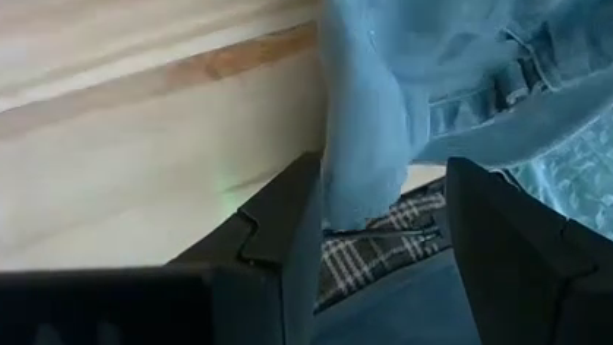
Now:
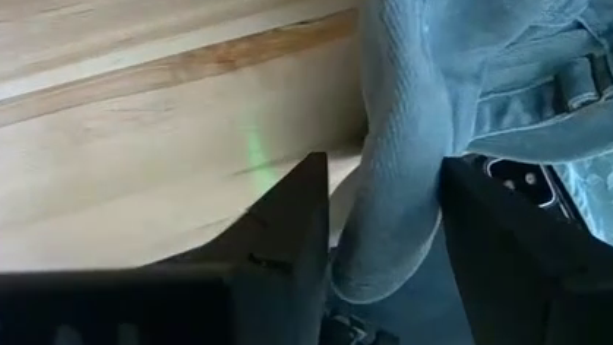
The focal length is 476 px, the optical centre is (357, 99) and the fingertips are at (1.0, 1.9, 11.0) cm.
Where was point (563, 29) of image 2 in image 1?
[495, 39]
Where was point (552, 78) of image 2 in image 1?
[492, 81]
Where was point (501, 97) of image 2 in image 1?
[451, 101]
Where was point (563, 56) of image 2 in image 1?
[501, 63]
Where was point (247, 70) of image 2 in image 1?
[230, 80]
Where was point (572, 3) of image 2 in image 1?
[494, 13]
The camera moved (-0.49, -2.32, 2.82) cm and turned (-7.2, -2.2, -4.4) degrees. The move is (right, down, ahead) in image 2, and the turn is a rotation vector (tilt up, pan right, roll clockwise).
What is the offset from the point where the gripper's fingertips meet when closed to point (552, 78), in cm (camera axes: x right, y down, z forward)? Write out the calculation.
Same point in image 1: (492, 81)
Lens distortion: small
Corrected for the turn = (492, 81) rotated by (7.2, 2.2, 4.4) degrees = (517, 31)
Shift in y = 31 − 78 = -47 px
Pixels from centre = 31 − 99 = -68 px
Depth = (focal length × move down − pixels from centre × move ahead) ÷ shift = (476 × (-2.32) − (-68) × 2.82) ÷ (-47) = (-1104.32 − (-191.76)) ÷ (-47) = -912.56 ÷ (-47) = 19.4 cm
Right of the camera = (x − centre x) × depth ÷ focal length = (552 − 357) × 19.4 ÷ 476 = 7.9 cm
Down from the camera = (y − centre y) × depth ÷ focal length = (78 − 99) × 19.4 ÷ 476 = -0.9 cm
Offset = (right, down, depth) − fingertips = (7.9, -0.9, 19.4) − (1.0, 1.9, 11.0) = (6.9, -2.8, 8.4) cm
Would the fingertips close on that exact spot? no
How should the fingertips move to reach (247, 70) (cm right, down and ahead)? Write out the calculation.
Same point in image 1: (230, 80)
Lens distortion: small
Corrected for the turn = (230, 80) rotated by (7.2, 2.2, 4.4) degrees = (252, 11)
Shift in y = 11 − 70 = -59 px
Pixels from centre = 11 − 99 = -88 px
Depth = (focal length × move down − pixels from centre × move ahead) ÷ shift = (476 × (-2.32) − (-88) × 2.82) ÷ (-59) = (-1104.32 − (-248.16)) ÷ (-59) = -856.16 ÷ (-59) = 14.5 cm
Right of the camera = (x − centre x) × depth ÷ focal length = (247 − 357) × 14.5 ÷ 476 = -3.4 cm
Down from the camera = (y − centre y) × depth ÷ focal length = (70 − 99) × 14.5 ÷ 476 = -0.9 cm
Offset = (right, down, depth) − fingertips = (-3.4, -0.9, 14.5) − (1.0, 1.9, 11.0) = (-4.4, -2.8, 3.5) cm
Would the fingertips close on that exact spot? no
